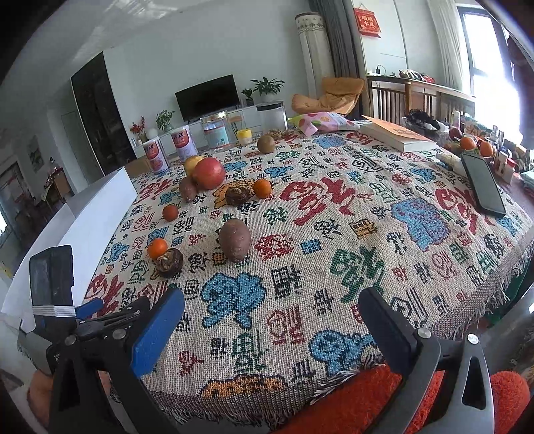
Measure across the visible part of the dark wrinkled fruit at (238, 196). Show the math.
True size ~ 4.5 cm
Edges: (225, 196), (252, 196)
Size in the image = 252 - 225 = 27 px
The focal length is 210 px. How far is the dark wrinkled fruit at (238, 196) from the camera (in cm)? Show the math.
Distance from the camera = focal length * true size / size in the image = 210 * 4.5 / 27 = 35.0 cm
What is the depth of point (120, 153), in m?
2.495
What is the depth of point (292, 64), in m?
2.215
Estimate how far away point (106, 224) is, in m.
0.352
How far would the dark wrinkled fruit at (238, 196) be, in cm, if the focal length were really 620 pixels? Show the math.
Distance from the camera = focal length * true size / size in the image = 620 * 4.5 / 27 = 103.3 cm
